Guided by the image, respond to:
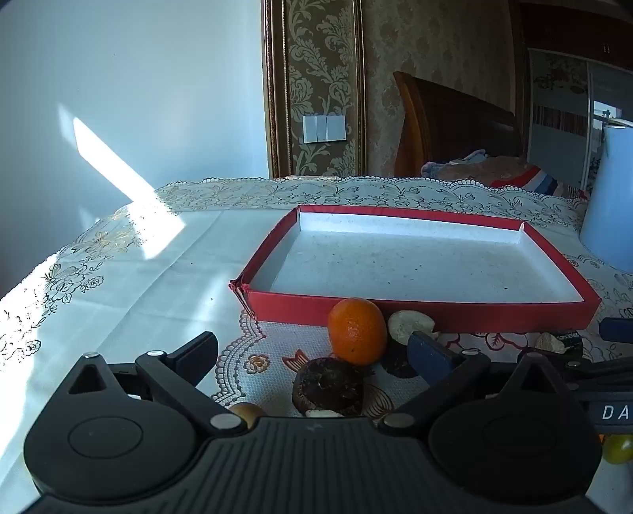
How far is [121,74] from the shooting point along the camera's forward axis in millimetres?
540

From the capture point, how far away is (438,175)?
1058 mm

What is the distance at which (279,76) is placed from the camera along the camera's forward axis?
28.77 inches

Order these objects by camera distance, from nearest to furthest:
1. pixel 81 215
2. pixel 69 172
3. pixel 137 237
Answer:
pixel 137 237 < pixel 69 172 < pixel 81 215

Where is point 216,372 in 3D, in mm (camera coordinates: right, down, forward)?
(-65, 74, 184)

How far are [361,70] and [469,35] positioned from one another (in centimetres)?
116.8

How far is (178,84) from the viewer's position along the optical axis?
2.115 ft

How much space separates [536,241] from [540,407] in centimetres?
33.3

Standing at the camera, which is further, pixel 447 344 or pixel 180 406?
pixel 447 344

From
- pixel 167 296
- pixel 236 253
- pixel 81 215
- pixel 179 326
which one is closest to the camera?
pixel 179 326

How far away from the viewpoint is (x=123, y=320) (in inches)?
8.93

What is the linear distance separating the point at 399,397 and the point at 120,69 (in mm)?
898

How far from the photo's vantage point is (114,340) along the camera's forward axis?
0.203 metres

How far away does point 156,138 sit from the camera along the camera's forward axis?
68.3cm

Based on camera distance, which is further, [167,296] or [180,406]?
[167,296]

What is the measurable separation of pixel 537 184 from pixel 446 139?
0.677 m

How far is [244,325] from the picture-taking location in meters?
0.226

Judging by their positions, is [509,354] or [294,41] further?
[294,41]

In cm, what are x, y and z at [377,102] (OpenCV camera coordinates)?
(26.2, -64.8, 105.2)

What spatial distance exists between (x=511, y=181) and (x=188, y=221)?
4.449 ft

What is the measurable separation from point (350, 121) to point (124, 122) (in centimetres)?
73.4

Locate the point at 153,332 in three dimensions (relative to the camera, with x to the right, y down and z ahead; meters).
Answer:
(-0.132, 0.058, 0.216)

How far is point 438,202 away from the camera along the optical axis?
0.488 metres
